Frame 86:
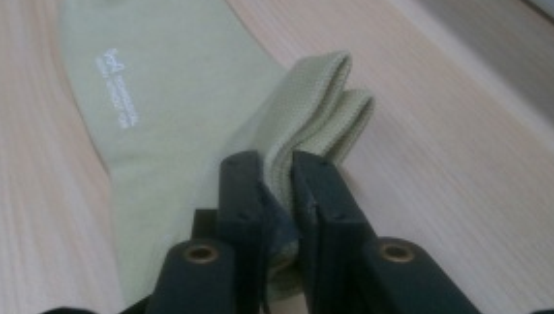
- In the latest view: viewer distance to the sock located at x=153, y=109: 0.168 m
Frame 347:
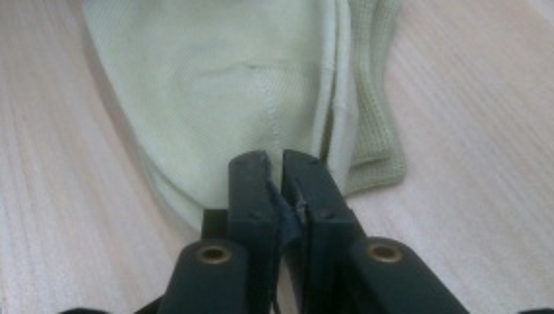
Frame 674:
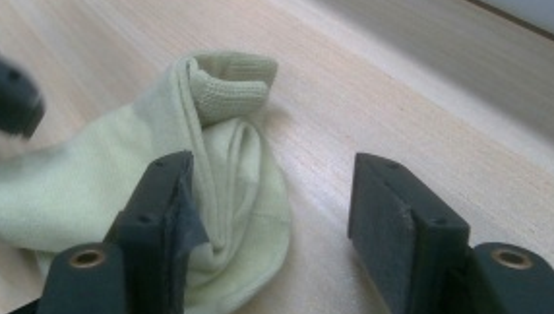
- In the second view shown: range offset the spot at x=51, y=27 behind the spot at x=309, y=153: 0.055 m
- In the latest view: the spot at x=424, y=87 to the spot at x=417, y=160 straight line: 0.027 m
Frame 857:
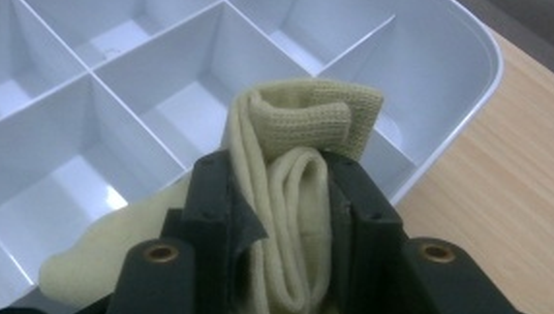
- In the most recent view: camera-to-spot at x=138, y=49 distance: 0.185 m
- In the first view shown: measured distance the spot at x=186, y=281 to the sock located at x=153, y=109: 0.122 m
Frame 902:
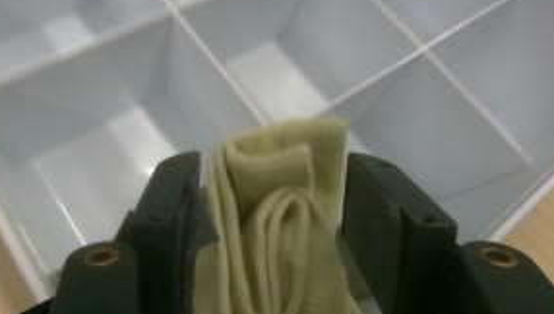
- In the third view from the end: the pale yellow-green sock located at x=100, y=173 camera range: 0.096 m
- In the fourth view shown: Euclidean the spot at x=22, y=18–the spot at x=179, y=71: 0.080 m
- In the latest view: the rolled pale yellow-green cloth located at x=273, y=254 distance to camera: 0.113 m
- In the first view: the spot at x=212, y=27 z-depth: 0.188 m
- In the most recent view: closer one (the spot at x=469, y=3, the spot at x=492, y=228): The spot at x=492, y=228
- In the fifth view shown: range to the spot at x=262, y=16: 0.197 m
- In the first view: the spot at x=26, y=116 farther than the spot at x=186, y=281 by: 0.116 m
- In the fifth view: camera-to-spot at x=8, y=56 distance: 0.180 m
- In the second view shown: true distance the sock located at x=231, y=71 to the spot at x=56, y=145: 0.068 m
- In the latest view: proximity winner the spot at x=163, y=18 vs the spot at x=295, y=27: The spot at x=163, y=18
